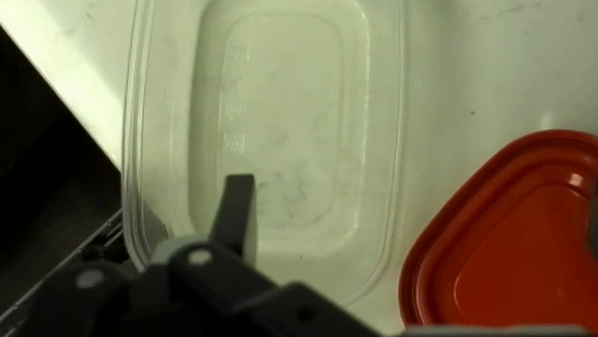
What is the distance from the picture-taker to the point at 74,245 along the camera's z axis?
55.77 inches

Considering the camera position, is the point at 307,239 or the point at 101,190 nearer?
the point at 307,239

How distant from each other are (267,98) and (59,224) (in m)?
1.160

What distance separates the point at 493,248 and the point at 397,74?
0.395 ft

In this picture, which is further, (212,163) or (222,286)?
(212,163)

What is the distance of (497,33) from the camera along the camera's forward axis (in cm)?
37.5

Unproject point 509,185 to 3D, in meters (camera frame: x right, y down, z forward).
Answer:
(0.125, 0.010, 0.367)

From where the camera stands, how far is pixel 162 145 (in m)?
0.397

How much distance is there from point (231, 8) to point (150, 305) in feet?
1.011

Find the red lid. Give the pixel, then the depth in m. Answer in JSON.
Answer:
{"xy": [519, 247], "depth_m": 0.370}

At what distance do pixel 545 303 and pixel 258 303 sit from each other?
0.318m

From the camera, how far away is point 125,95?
0.398 meters

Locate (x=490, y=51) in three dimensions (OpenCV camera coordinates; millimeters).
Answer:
(118, -72, 375)

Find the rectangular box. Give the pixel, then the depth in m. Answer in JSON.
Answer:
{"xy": [283, 104], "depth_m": 0.392}

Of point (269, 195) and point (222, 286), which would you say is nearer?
point (222, 286)

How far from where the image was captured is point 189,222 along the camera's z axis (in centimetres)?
39.6

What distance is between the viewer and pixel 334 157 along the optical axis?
1.278 feet

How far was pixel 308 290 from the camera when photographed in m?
0.099

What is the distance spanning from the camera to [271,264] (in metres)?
0.389
